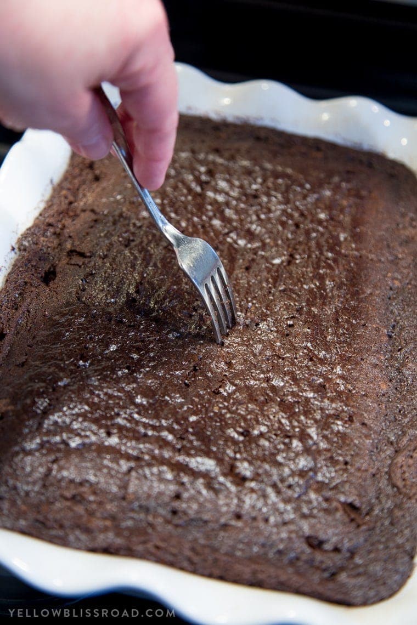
The spot at pixel x=416, y=209: more than 22 centimetres from the lens or not? yep
please estimate depth for the metal fork
Use centimetres. Round it. Write numbers in words. forty-two centimetres
Identify the one closer to the camera: the spot at pixel x=174, y=278 or the spot at pixel x=221, y=500. the spot at pixel x=221, y=500
